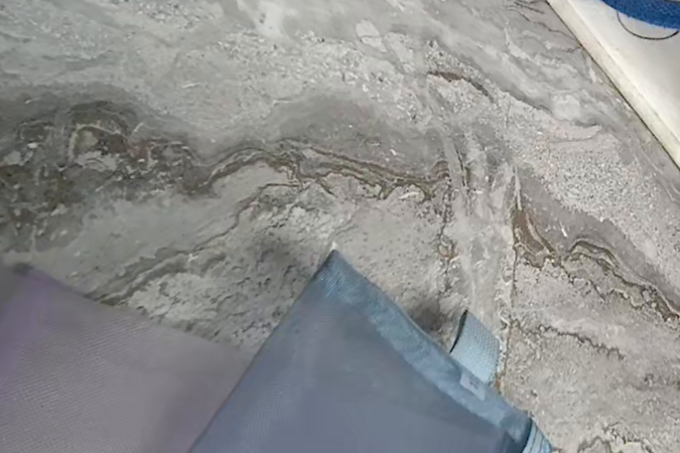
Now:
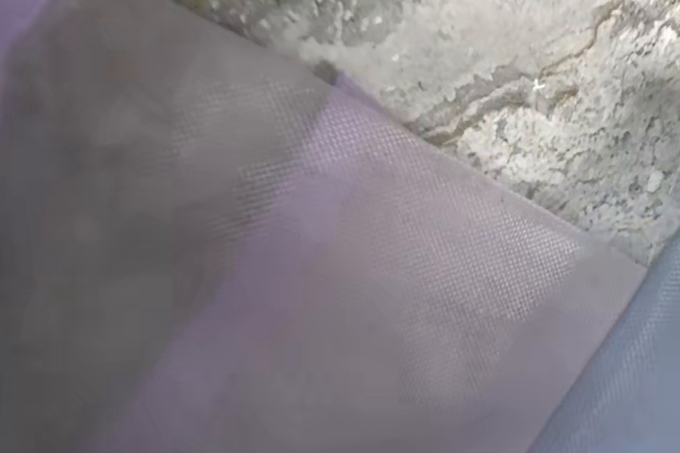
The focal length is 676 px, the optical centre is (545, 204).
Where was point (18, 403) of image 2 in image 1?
out of view
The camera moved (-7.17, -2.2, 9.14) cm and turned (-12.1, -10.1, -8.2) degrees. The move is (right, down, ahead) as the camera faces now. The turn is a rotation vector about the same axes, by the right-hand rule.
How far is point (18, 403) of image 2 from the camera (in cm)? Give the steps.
Same point in image 1: out of view, so can't triangulate
Depth by eye: about 10.4 cm
